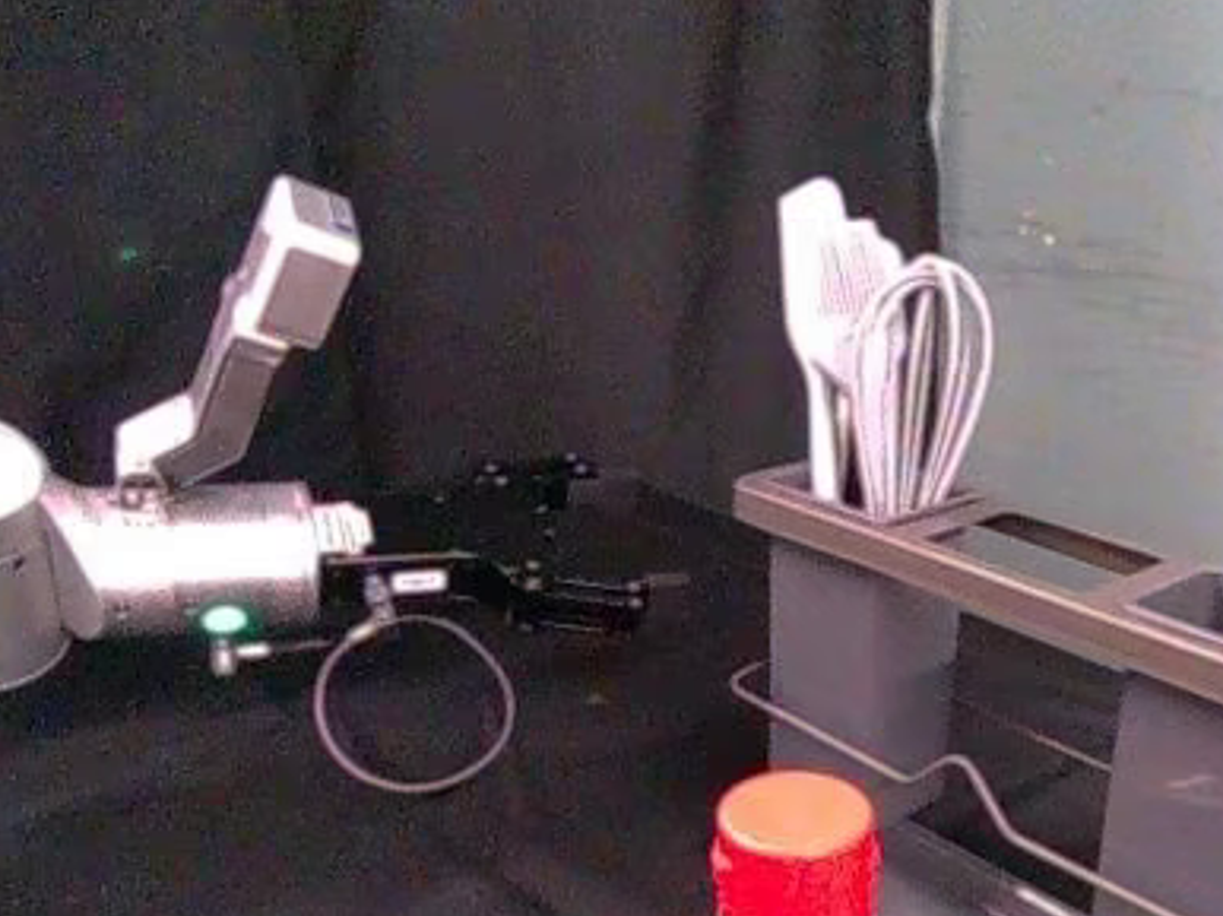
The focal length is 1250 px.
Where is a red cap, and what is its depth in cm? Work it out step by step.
Pixel: (793, 847)
Endpoints: (714, 863), (879, 863)
Size in the image = 879 - 714 = 165 px
Physical size ≈ 3.0 cm
Distance from the camera = focal length · physical size / size in the image = 1250 · 3.0 / 165 = 22.7 cm
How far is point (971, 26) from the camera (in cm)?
98.5
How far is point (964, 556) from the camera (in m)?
0.38
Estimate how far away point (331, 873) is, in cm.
50.7
